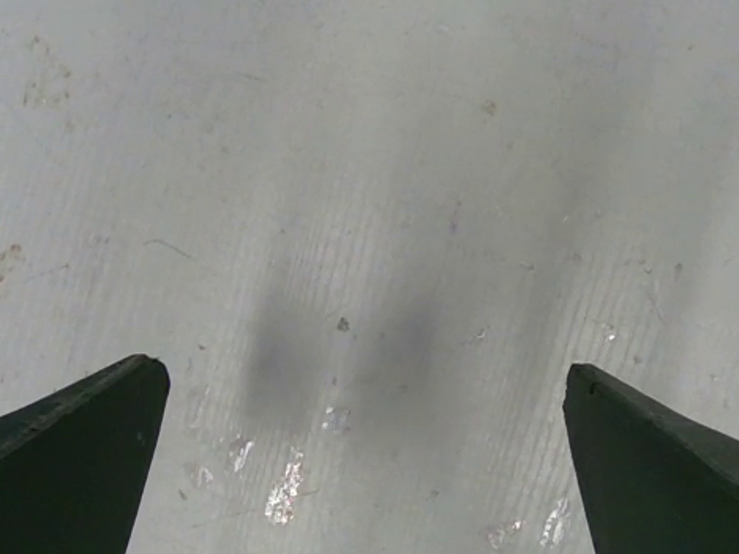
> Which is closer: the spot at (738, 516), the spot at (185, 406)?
Should be the spot at (738, 516).
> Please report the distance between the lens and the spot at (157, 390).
The spot at (157, 390) sits about 14.7cm away.
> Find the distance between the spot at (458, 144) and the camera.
Roughly 24.7cm from the viewpoint.
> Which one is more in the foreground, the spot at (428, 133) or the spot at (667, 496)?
The spot at (667, 496) is in front.
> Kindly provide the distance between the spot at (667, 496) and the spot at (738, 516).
~2.0cm
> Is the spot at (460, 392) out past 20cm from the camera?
Yes
